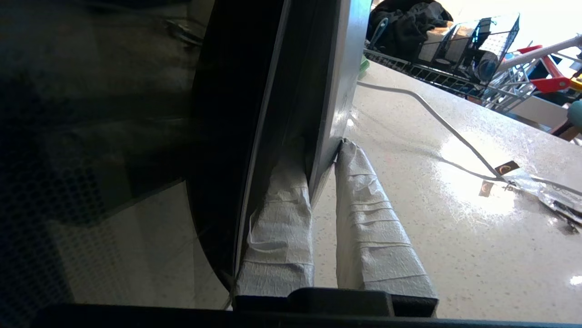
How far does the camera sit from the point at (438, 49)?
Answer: 108.5 cm
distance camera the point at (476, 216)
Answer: 37.8 cm
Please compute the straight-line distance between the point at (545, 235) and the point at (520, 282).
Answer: 10.8 cm
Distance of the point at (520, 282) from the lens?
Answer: 31.8 cm
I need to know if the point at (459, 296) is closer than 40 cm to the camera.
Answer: Yes
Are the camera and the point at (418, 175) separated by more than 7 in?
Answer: Yes
